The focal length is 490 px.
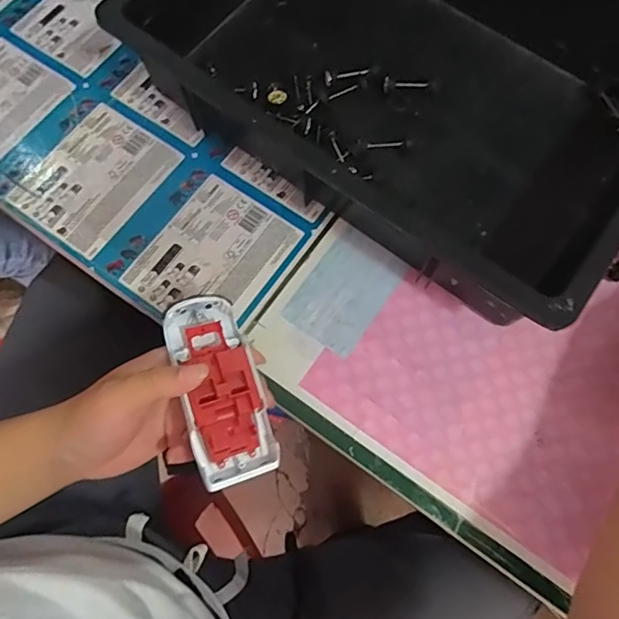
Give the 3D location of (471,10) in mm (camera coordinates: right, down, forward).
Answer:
(171, -316, 519)

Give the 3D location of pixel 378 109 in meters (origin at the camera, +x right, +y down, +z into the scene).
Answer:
(0.066, -0.192, 0.472)

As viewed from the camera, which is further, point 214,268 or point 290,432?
point 290,432

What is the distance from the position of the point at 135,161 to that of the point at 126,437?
27.1cm

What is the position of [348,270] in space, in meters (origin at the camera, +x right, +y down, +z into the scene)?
(0.034, -0.035, 0.437)

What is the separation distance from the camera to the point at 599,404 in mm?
398

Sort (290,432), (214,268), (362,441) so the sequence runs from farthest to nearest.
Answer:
(290,432)
(214,268)
(362,441)

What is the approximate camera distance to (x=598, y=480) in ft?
1.24

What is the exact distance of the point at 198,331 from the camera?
0.35 metres

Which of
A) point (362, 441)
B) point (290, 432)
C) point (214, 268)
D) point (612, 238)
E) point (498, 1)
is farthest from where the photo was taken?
point (290, 432)

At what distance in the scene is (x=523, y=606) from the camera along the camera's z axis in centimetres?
49.2

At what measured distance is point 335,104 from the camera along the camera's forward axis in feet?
1.53

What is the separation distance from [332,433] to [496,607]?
27.1 centimetres

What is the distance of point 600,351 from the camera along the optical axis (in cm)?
41.5

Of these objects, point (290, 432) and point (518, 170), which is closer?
point (518, 170)

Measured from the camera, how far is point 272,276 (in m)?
0.44

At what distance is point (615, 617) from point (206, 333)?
1.018ft

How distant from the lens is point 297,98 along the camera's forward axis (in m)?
0.47

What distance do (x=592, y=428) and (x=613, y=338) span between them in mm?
82

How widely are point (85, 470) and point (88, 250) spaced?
0.647 feet

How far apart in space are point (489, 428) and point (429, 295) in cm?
12.2

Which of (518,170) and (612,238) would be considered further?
(518,170)

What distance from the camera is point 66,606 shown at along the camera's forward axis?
0.31 metres
